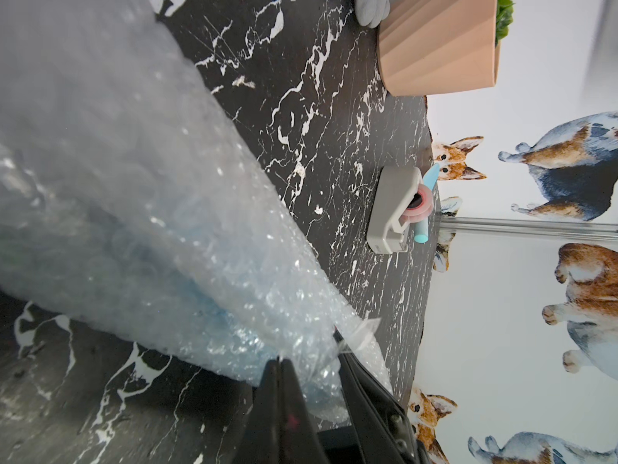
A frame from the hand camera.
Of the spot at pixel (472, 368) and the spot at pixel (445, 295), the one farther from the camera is the spot at pixel (445, 295).
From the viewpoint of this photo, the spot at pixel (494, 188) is 0.750 metres away.
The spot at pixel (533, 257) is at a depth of 0.777 metres.
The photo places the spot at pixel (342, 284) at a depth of 0.314 metres.
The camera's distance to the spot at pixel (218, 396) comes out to 0.170 metres.
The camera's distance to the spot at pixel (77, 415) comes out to 0.104 metres.
